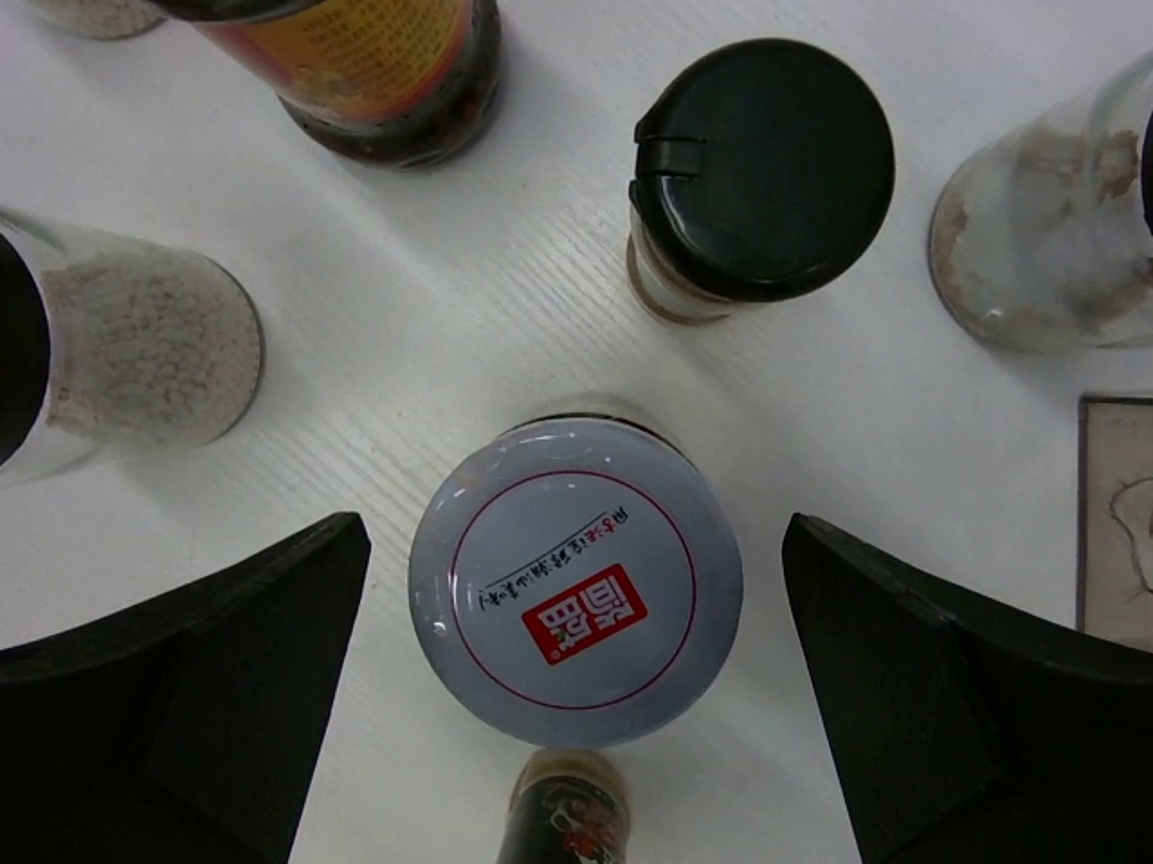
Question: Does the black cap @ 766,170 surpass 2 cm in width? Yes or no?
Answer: yes

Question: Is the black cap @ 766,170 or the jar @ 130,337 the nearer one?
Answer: black cap

